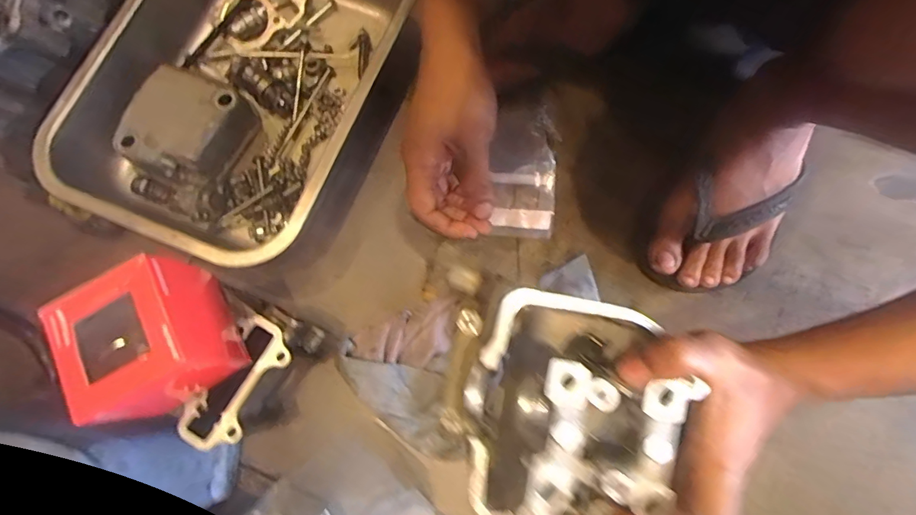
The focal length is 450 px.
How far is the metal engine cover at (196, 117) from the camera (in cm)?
44.7
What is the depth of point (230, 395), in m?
0.33
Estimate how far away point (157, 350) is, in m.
0.26
